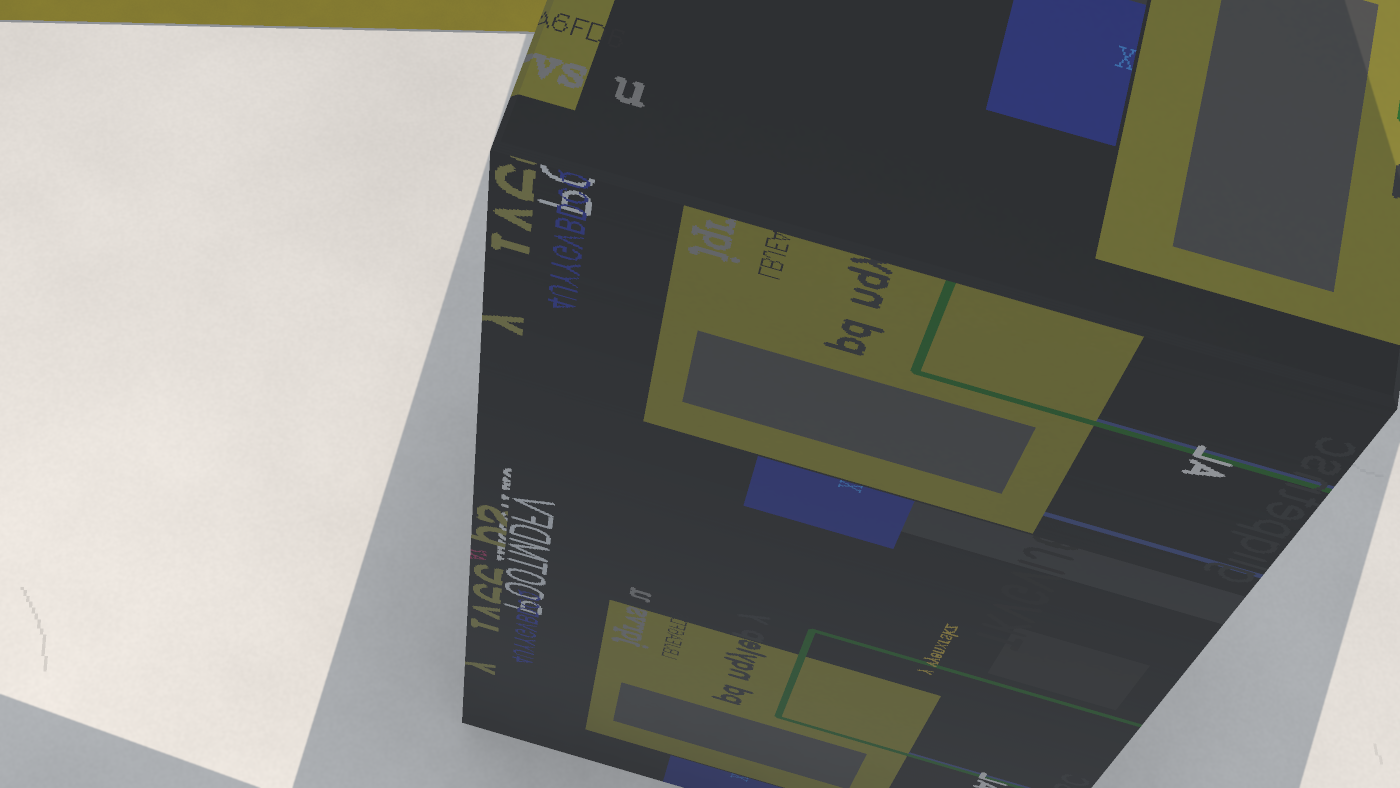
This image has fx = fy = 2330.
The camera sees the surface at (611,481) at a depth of 28.4 cm.
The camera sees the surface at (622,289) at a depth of 24.4 cm.
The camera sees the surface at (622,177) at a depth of 22.7 cm.
